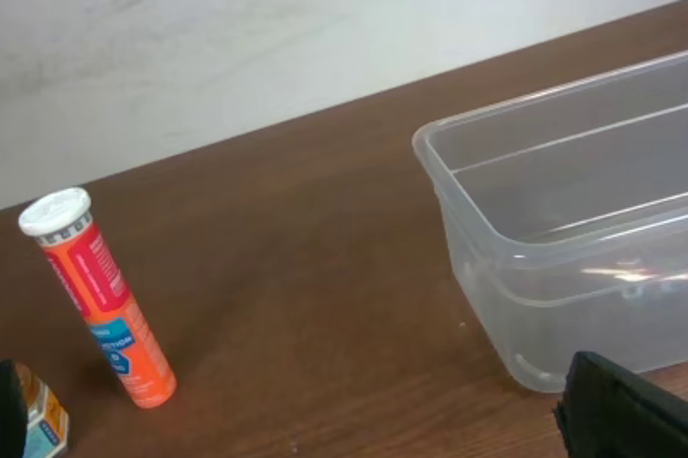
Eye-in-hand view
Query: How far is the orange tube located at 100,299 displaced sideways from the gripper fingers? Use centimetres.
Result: left 9.9
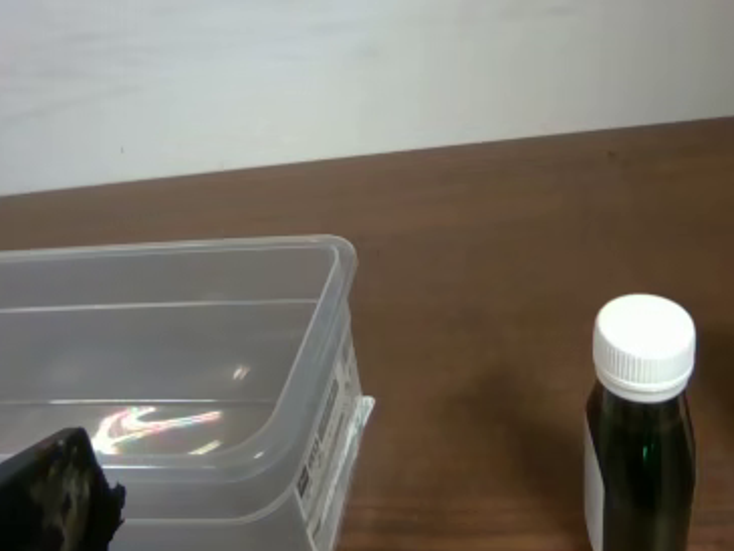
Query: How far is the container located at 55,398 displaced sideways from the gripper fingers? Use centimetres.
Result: left 20.6
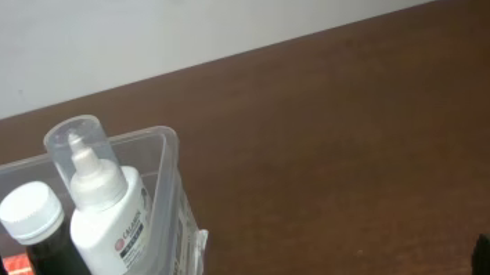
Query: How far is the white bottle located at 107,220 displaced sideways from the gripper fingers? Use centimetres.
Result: left 6.0
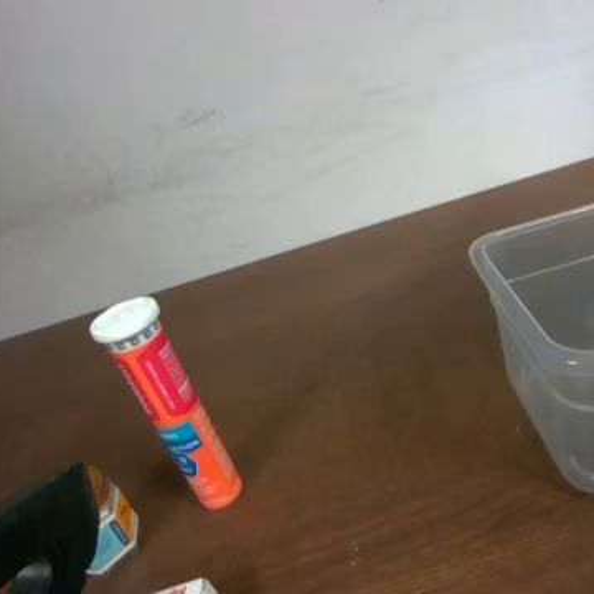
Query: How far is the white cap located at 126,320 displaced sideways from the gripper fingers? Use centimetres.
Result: left 11.4
